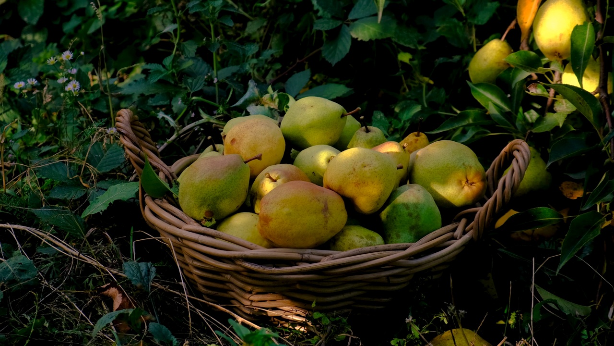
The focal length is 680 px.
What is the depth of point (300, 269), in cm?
68.8
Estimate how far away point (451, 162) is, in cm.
81.5
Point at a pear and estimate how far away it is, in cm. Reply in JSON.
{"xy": [301, 215], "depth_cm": 71.2}
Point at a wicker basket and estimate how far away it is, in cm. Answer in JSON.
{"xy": [298, 266], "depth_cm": 68.8}
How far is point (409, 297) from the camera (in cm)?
76.8
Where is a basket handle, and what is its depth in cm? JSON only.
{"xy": [504, 183], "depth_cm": 74.1}
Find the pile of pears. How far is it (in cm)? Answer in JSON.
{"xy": [327, 180], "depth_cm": 78.2}
